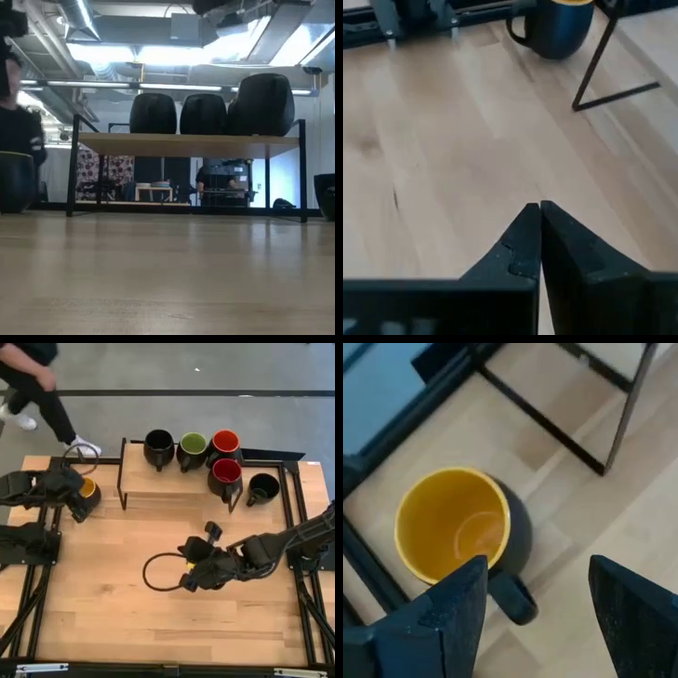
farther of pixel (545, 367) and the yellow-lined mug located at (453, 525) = pixel (545, 367)
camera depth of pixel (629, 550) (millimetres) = 289
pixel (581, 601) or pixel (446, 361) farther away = pixel (446, 361)
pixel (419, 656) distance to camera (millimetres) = 47
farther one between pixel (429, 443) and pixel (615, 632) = pixel (429, 443)
